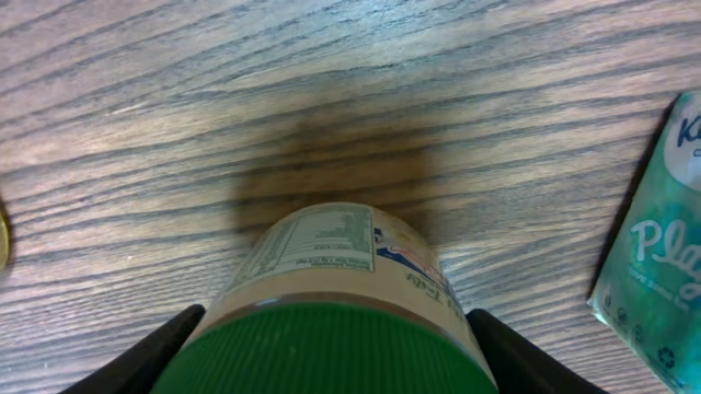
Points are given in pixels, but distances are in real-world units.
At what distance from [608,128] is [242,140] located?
0.372 feet

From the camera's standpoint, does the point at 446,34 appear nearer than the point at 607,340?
Yes

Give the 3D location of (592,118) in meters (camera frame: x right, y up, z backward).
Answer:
(0.074, 0.023, -0.107)

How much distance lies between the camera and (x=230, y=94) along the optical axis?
110 mm

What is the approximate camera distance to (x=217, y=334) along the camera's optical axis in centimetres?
6.5

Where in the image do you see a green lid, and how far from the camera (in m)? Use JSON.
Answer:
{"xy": [326, 352], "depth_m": 0.058}

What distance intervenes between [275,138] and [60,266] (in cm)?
9.3

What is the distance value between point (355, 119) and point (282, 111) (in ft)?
0.07

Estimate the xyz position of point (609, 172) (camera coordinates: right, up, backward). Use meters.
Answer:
(0.083, 0.007, -0.111)

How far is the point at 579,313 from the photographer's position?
123 mm

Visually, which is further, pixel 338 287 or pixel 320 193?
pixel 320 193

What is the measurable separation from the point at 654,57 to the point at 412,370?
113mm

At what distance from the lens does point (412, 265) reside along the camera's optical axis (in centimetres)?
8.6

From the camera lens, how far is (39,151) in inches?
4.59

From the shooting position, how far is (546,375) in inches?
2.37

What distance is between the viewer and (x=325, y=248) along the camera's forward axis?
8.4 centimetres

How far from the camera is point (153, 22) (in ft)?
0.34

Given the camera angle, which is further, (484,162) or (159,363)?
(484,162)
